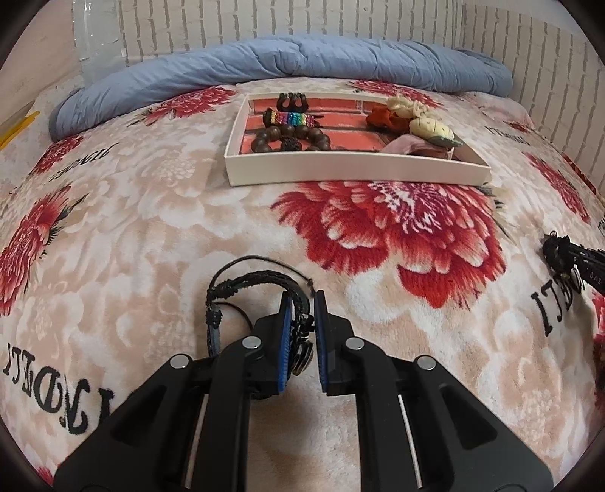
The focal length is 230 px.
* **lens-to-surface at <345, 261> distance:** 16.9 cm
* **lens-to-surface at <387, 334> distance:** 13.4 cm
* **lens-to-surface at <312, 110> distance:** 37.0 cm
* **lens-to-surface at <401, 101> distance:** 26.4 cm
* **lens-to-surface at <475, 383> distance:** 10.1 cm
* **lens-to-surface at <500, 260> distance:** 17.0 cm
